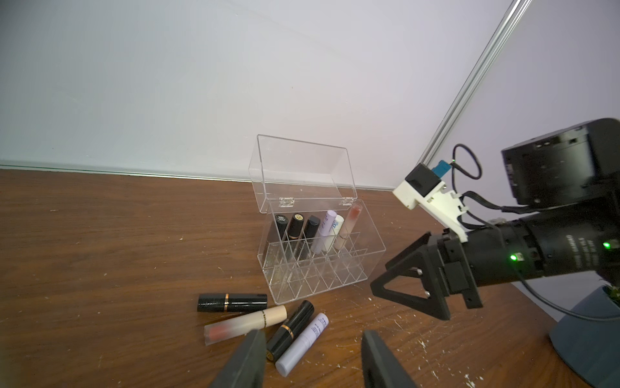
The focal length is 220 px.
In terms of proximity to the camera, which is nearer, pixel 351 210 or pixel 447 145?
pixel 351 210

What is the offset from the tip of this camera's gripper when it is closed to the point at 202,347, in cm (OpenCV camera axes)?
(-11.5, 8.6, 13.8)

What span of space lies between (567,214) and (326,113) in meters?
0.45

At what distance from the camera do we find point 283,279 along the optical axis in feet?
1.00

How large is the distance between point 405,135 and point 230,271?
639mm

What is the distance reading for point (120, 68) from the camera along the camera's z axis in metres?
0.35

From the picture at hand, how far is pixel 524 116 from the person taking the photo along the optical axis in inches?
21.88

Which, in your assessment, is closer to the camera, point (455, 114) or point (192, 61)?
point (192, 61)

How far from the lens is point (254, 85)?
435 millimetres

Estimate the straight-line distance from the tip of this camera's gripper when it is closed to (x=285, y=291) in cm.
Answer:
22.8

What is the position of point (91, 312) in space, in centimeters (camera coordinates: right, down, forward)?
(-22.8, 9.9, 22.6)

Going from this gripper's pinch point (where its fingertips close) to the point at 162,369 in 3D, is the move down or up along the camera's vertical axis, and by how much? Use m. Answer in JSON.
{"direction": "down", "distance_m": 0.091}

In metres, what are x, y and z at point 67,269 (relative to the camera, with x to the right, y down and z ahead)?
(-0.281, 0.062, 0.251)

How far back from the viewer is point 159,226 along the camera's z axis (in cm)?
34.0

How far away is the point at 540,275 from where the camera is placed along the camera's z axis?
0.20 metres

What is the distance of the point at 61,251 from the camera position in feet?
0.87

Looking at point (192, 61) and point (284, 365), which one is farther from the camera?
point (192, 61)

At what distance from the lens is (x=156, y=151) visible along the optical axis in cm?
43.5

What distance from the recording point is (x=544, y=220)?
7.90 inches

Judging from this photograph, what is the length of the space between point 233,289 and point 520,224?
332 millimetres

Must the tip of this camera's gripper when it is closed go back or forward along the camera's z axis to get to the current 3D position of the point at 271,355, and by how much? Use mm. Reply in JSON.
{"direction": "forward", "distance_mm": 141}

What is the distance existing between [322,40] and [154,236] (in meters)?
0.45

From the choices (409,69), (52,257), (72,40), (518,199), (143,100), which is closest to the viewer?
(518,199)

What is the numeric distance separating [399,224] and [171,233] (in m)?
0.53

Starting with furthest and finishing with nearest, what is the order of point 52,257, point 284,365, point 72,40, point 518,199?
1. point 72,40
2. point 52,257
3. point 284,365
4. point 518,199

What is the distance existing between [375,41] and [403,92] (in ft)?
0.54

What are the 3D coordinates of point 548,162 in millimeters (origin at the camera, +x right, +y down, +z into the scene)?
(192, -37, 176)
